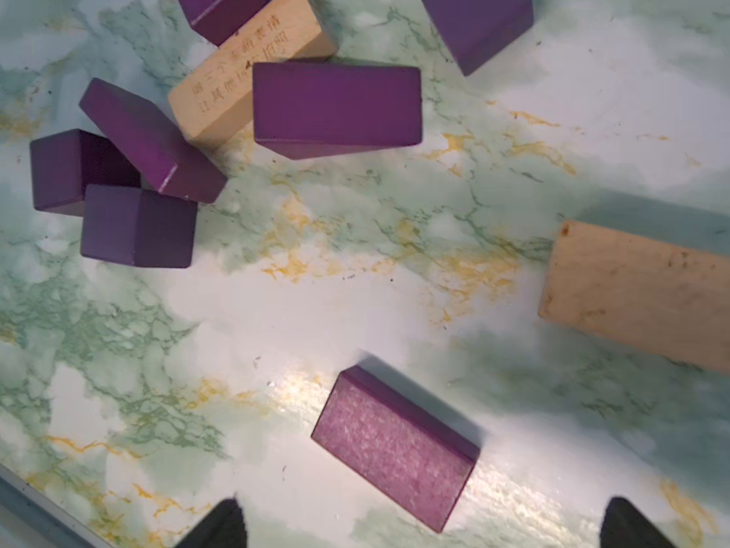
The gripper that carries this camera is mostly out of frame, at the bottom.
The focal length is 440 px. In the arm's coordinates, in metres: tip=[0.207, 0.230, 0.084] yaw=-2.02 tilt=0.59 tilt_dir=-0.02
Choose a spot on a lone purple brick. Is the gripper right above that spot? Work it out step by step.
Lone purple brick: at (397, 446)
Spot straight below the gripper: (462, 434)
Gap right in the picture ≈ -0.024 m
Gap up in the picture ≈ -0.004 m
Picture right, in the arm's axes = (cos(yaw), sin(yaw)) = (cos(-2.02), sin(-2.02)) = (-0.434, -0.901)
Picture up, in the arm's axes = (-sin(yaw), cos(yaw)) = (0.901, -0.434)
Move = gap right × picture right + gap up × picture up = -0.024 × (-0.434, -0.901) + (-0.004) × (0.901, -0.434) = (0.007, 0.023) m
New position = tip + move = (0.207, 0.230) + (0.007, 0.023) = (0.214, 0.253) m
Length of the move = √(0.007² + 0.023²) = 0.024 m
Lined up (within 0.02 m)? 0.024 ≥ 0.02, so no
